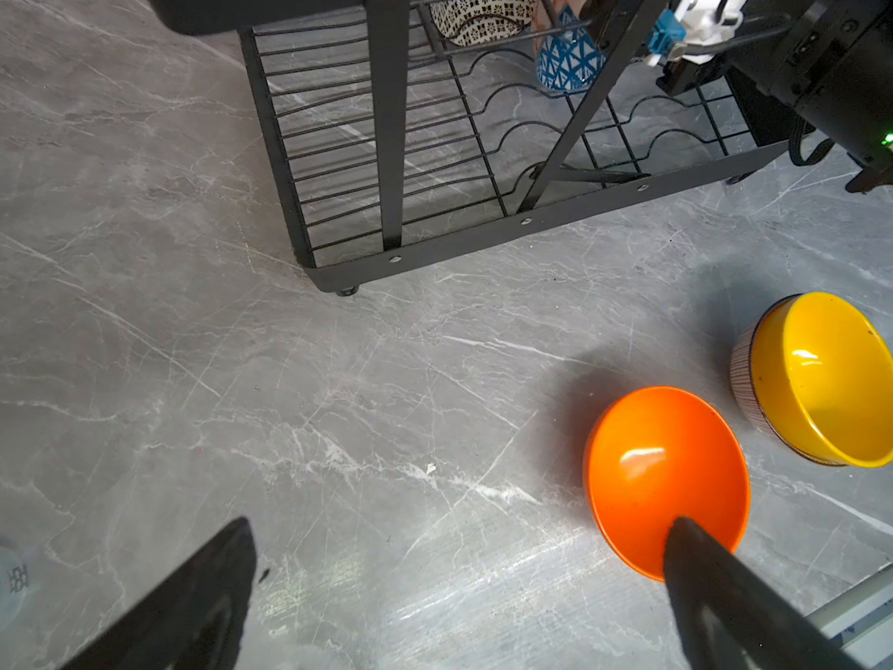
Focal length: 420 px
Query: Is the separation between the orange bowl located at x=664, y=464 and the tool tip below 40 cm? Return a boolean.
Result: true
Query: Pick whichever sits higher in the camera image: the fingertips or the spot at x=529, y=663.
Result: The fingertips are higher in the camera image.
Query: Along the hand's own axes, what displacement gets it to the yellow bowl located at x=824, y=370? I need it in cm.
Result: In the end effector's own frame, reaching the yellow bowl located at x=824, y=370 takes a move of 27.8 cm to the right, 10.4 cm down and 20.6 cm forward.
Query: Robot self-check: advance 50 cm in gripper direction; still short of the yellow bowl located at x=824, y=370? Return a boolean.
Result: false
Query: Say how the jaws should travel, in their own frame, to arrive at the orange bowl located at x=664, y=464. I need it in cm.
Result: Using the gripper's own axes, the move from the fingertips to the orange bowl located at x=664, y=464 is 14.7 cm to the right, 15.2 cm down and 16.4 cm forward.
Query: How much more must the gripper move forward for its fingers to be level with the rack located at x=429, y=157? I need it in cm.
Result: In the gripper's forward direction, the gap from the tips to the rack located at x=429, y=157 measures 31.0 cm.
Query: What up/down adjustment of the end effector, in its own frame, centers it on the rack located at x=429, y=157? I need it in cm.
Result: The TCP, moving up or down in gripper coordinates to center on the rack located at x=429, y=157, needs to go 2.7 cm up.
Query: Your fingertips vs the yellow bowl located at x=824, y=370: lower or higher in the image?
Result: In the image, the fingertips appear lower than the yellow bowl located at x=824, y=370.
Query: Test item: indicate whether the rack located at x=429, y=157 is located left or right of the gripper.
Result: Aligning the TCP with the rack located at x=429, y=157 requires a shift to the left.
